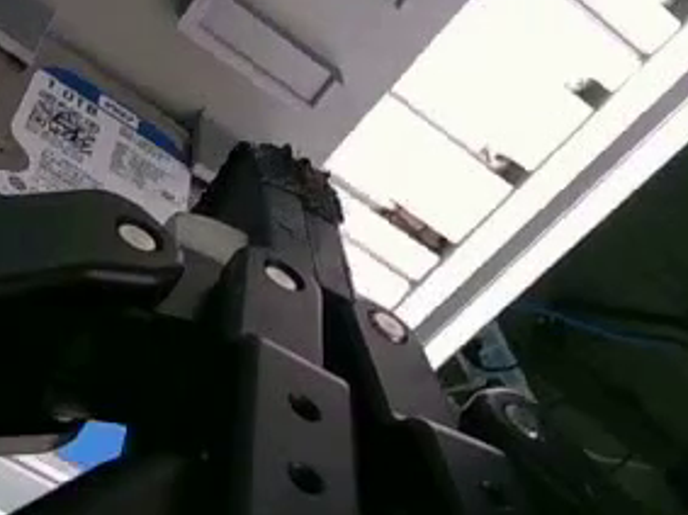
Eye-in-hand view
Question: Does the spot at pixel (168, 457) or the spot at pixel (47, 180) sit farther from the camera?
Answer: the spot at pixel (47, 180)

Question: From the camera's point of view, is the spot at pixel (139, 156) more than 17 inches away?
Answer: no

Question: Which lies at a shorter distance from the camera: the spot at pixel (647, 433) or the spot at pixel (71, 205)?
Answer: the spot at pixel (71, 205)

